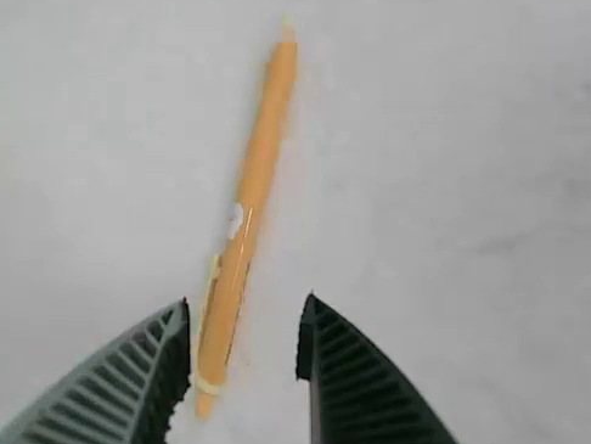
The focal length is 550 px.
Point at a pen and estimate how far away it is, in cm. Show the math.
Location: (254, 181)
Edge pixels: (197, 413), (290, 26)
Apparent size = √((290 - 197)² + (413 - 26)²) = 398 px
Real size ≈ 15.0 cm
Distance = focal length × real size / apparent size = 550 × 15.0 / 398 = 20.7 cm
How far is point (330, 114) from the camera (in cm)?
20.2
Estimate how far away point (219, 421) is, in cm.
20.1
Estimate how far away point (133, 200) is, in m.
0.220
